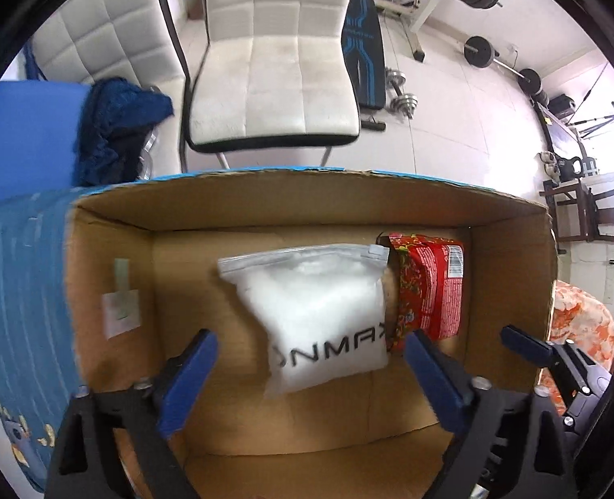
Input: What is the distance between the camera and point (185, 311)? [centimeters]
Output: Approx. 18.1 cm.
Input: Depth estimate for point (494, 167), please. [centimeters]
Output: Approx. 118.7 cm.
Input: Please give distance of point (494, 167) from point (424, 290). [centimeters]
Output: Approx. 156.8 cm.
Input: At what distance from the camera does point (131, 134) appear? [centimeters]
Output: Approx. 42.3 cm.
